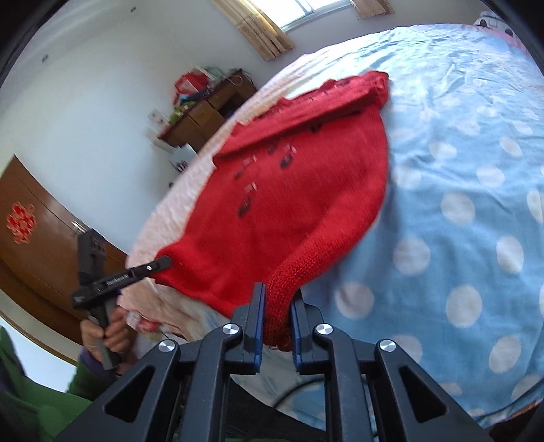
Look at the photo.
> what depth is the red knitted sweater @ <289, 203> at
0.23m
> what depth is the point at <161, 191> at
1.88m
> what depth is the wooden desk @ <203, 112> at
1.62m
